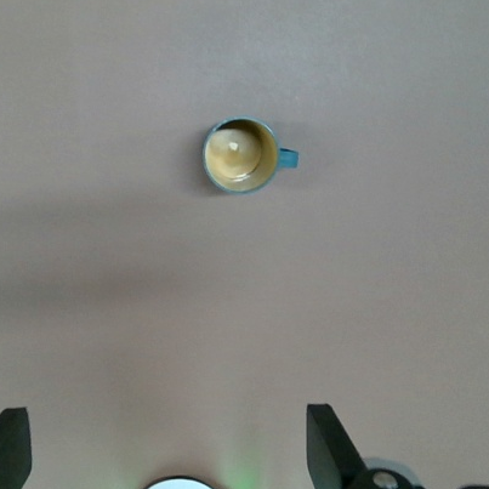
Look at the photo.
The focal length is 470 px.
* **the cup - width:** 92 mm.
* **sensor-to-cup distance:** 572 mm.
